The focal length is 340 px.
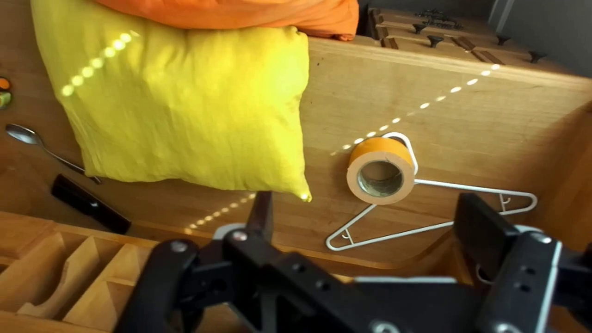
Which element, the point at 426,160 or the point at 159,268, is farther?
the point at 426,160

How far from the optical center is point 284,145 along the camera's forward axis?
52.5 centimetres

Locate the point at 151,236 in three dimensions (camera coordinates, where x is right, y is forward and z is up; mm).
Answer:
(-346, 801, -163)

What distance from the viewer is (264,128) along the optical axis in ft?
1.652

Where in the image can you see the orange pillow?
(231, 11)

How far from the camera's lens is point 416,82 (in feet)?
1.832

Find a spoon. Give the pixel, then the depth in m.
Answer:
(23, 133), 0.717 m

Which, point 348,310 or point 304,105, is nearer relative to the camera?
point 348,310

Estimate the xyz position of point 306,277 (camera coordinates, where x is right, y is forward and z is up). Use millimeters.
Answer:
(2, 88, -28)

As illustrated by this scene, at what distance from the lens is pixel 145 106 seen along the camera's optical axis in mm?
500

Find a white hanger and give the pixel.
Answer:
[397,235]

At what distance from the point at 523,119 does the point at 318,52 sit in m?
0.361

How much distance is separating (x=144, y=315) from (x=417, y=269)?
2.509 feet

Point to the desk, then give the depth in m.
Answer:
(462, 129), 0.591 m

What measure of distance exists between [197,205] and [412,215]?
18.39 inches

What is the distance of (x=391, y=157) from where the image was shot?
1.900ft

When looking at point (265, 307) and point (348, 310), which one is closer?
point (348, 310)

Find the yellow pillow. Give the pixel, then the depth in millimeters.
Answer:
(194, 106), 482 millimeters

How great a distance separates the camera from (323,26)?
557 millimetres

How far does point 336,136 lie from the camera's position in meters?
0.630

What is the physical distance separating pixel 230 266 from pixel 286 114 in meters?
0.417

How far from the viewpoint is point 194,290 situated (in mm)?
106
